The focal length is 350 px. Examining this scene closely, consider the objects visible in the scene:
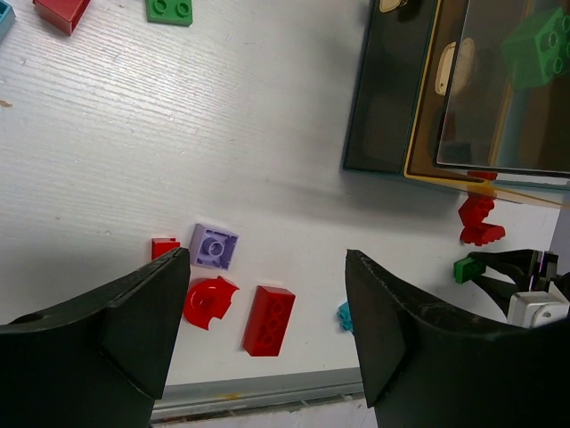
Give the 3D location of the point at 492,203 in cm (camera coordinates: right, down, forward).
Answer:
(30.8, -2.0, 49.7)

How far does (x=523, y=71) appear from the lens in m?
0.164

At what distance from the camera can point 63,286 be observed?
0.258m

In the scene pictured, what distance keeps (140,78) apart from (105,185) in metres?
0.083

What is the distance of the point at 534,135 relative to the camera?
15.7 centimetres

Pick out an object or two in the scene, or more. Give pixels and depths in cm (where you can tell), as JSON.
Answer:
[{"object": "purple brick", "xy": [214, 247], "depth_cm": 29.9}, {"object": "light blue brick", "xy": [344, 315]}, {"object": "long red brick", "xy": [269, 319], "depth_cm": 33.3}]

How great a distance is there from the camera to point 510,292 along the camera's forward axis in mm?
475

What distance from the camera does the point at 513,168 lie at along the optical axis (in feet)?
0.536

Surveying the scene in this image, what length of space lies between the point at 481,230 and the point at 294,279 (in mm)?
307

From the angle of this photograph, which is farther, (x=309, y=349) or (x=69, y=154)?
(x=309, y=349)

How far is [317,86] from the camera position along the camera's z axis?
33.9cm

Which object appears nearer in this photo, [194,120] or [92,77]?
[92,77]

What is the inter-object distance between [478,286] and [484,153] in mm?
466

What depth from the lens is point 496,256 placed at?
0.504 metres

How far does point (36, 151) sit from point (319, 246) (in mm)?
263

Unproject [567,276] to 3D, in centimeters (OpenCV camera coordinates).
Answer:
(34.8, 7.1, 41.6)

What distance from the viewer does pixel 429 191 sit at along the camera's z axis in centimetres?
45.5

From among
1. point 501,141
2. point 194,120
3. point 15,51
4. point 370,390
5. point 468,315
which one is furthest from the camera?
point 194,120
